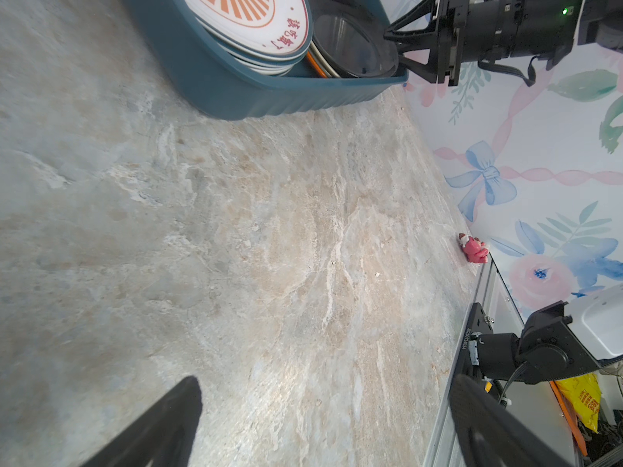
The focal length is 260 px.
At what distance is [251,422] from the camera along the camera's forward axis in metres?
0.184

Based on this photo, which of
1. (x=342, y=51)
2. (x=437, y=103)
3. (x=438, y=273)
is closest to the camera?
(x=342, y=51)

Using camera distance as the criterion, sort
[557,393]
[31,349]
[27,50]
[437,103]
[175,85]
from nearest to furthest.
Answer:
1. [31,349]
2. [27,50]
3. [175,85]
4. [437,103]
5. [557,393]

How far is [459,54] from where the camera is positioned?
1.021 ft

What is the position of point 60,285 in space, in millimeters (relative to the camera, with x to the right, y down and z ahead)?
(-132, 26, 147)

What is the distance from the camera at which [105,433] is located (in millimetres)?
141

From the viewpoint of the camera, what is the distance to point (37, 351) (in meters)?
0.136

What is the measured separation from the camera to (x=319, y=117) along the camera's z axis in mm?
335

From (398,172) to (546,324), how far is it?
28.5 centimetres

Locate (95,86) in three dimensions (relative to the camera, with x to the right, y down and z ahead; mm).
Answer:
(-143, -91, 186)

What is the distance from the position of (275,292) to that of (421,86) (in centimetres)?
58.0

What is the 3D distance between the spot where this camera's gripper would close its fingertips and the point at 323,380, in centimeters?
15.1

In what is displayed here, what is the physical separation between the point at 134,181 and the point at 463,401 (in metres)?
0.214

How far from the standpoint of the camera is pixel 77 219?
0.525 ft

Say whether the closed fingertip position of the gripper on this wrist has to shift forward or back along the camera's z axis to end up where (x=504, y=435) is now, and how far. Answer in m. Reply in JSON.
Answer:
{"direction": "back", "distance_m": 0.028}

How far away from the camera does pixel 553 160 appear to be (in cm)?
48.8

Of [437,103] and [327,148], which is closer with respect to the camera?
[327,148]

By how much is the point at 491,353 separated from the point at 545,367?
67 mm

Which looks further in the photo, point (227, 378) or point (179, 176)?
point (179, 176)

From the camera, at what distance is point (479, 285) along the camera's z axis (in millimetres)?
526

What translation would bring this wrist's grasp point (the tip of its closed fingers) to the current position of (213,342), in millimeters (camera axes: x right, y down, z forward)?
(-74, 18, 90)

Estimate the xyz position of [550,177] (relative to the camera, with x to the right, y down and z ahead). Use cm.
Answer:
(48.6, -10.6, 49.9)

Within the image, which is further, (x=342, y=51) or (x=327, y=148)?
(x=342, y=51)

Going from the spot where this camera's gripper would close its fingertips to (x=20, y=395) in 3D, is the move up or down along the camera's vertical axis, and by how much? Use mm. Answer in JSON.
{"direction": "down", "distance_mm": 18}

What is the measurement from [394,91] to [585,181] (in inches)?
15.95

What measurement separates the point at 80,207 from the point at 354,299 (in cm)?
23.2

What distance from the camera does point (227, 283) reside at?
202 mm
